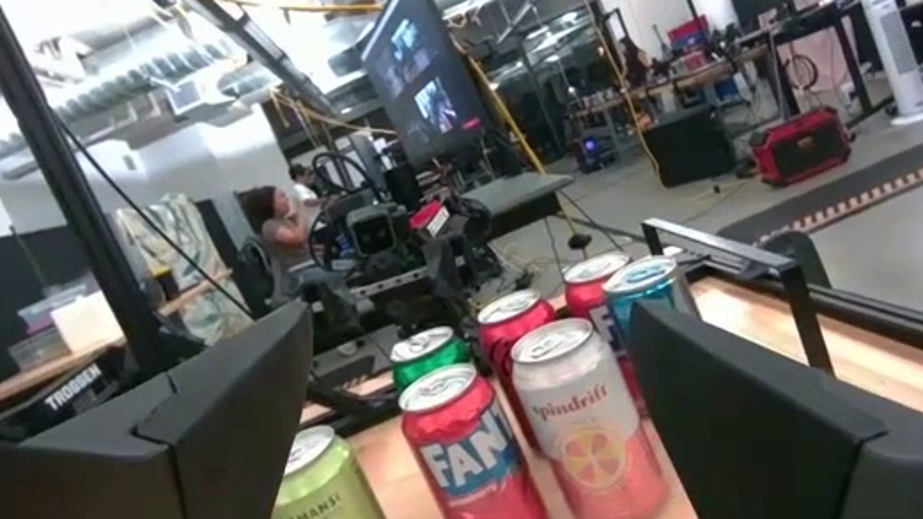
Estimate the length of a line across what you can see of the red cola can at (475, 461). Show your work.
Physical span ≈ 6.1 cm
Endpoints: (429, 483), (517, 442)
Span in the image = √((517 - 429)² + (483 - 442)²) = 97 px
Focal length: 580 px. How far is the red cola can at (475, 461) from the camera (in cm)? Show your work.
Distance = focal length · physical span / span in the image = 580 · 6.1 / 97 = 36.5 cm
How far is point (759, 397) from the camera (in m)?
0.072
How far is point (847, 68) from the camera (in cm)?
387.2
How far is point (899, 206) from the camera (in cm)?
255.9
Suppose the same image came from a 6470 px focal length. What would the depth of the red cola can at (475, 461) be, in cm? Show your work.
Distance = focal length · physical span / span in the image = 6470 · 6.1 / 97 = 406.9 cm
